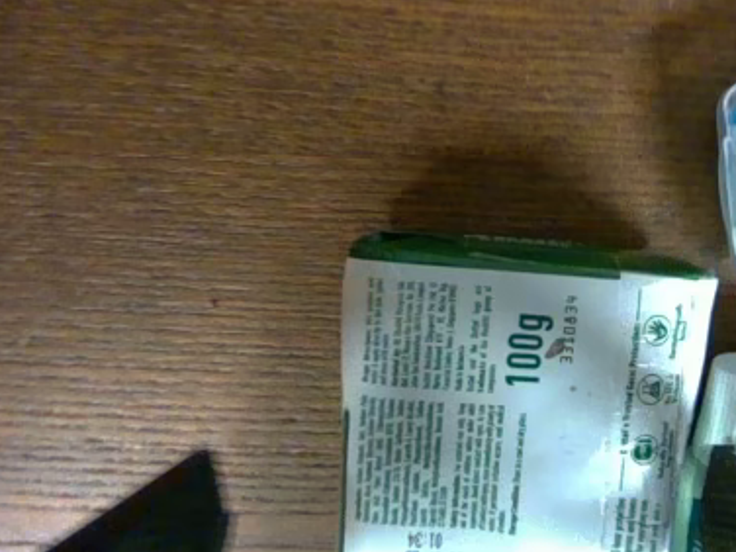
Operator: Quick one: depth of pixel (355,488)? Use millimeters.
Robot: 97 mm
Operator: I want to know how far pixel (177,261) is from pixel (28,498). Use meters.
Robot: 0.058 m
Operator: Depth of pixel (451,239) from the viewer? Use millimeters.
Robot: 110 mm
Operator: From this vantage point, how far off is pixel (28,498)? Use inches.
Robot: 5.5 in
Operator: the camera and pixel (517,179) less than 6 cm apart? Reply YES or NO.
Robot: NO
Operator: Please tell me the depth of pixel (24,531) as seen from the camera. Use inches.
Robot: 5.5 in
